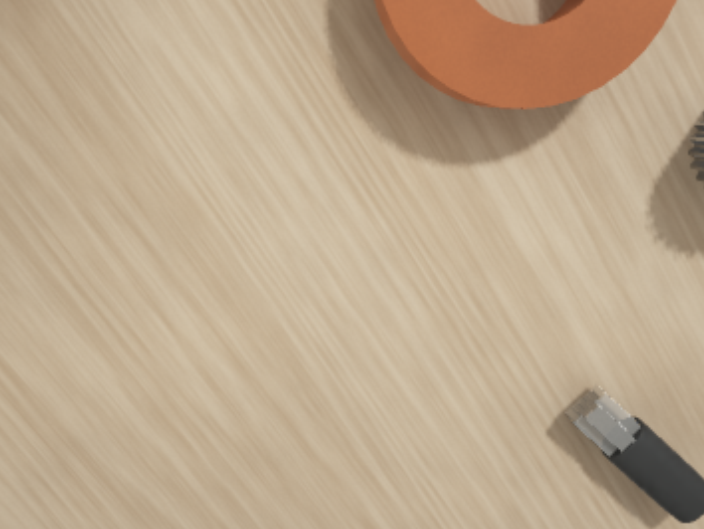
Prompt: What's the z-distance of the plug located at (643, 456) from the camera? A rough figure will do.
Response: Roughly 181 millimeters.

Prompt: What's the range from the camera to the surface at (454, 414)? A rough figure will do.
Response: Roughly 191 millimeters.

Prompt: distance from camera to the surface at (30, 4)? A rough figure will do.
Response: Roughly 165 millimeters.

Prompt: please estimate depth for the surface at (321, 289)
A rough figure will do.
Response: Roughly 182 millimeters.

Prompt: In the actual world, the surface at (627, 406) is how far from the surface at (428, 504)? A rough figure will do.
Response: Roughly 63 millimeters.

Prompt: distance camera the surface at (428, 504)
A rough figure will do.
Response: Roughly 197 millimeters.

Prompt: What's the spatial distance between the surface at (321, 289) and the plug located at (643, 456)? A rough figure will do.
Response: Roughly 97 millimeters.

